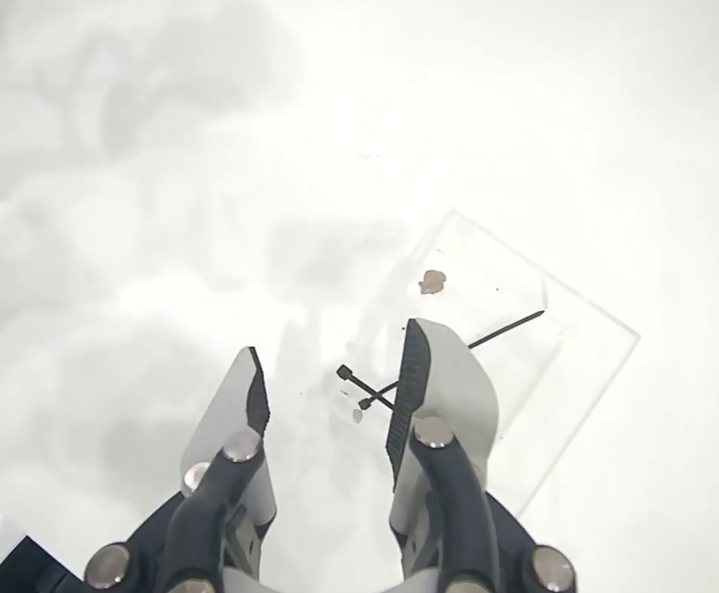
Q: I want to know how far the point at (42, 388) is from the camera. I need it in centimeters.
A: The depth of the point at (42, 388) is 17.5 cm.
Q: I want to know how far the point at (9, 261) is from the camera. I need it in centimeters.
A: The depth of the point at (9, 261) is 17.7 cm.
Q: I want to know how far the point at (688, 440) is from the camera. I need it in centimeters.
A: The depth of the point at (688, 440) is 20.5 cm.
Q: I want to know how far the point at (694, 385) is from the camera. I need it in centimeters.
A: The depth of the point at (694, 385) is 20.6 cm.
